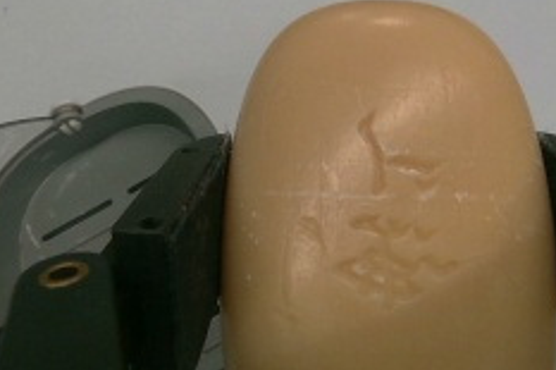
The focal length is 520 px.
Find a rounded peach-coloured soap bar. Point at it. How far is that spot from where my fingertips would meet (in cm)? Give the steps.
Where the fingertips would meet: pixel (371, 175), depth ≈ 11.4 cm
Rounded peach-coloured soap bar: pixel (392, 290), depth ≈ 7.5 cm
Ahead = object depth − fingertip depth = 7.5 − 11.4 = -3.9 cm
Right of the fingertips ≈ 0.0 cm
Down from the fingertips ≈ 1.4 cm
Total distance = √(ahead² + right² + down²) = √((-3.9)² + 0.0² + 1.4²) = 4.1 cm
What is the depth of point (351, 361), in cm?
7.3
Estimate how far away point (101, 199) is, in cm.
16.8
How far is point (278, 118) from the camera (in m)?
0.087
